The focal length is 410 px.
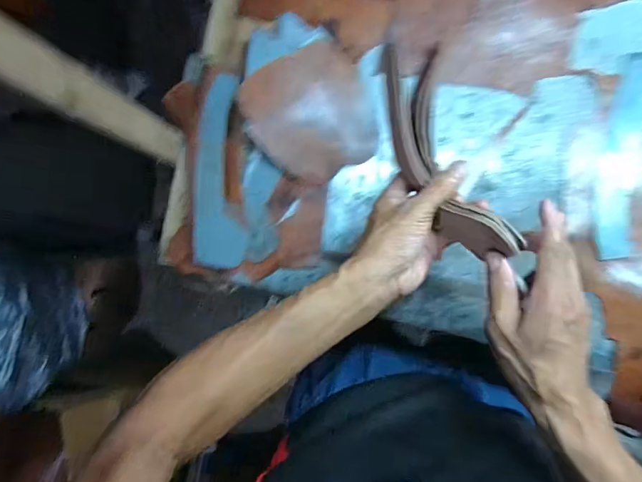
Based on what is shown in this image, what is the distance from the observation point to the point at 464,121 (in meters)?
0.483

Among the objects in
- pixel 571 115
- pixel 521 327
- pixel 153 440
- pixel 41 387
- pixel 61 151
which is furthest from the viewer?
pixel 61 151

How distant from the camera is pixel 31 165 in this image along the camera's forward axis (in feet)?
3.217

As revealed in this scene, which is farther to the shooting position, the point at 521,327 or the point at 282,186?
the point at 282,186

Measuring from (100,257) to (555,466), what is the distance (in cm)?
122.0

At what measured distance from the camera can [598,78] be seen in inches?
18.86

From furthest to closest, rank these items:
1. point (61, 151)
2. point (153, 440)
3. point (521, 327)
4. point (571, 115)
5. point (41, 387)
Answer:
1. point (61, 151)
2. point (41, 387)
3. point (571, 115)
4. point (521, 327)
5. point (153, 440)

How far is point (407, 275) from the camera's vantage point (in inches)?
13.82

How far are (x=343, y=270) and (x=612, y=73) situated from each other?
391 mm

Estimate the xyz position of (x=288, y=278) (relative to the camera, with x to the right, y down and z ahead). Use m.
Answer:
(-0.039, 0.044, 0.483)

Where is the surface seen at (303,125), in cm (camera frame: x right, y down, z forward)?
(-2.3, -13.7, 48.8)

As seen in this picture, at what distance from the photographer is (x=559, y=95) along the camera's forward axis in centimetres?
47.9

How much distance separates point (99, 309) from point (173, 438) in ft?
3.523

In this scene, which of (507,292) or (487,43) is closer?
(507,292)

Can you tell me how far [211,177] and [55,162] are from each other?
0.810m

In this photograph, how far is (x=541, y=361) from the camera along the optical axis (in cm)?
31.9

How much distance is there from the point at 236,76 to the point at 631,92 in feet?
1.430

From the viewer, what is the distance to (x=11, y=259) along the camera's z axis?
88.7 cm

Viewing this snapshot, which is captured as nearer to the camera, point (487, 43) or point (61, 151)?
point (487, 43)

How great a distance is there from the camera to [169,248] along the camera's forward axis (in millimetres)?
497

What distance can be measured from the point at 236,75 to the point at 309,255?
0.754 feet

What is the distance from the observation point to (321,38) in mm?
497

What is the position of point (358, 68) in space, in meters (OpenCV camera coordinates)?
(0.043, -0.205, 0.494)
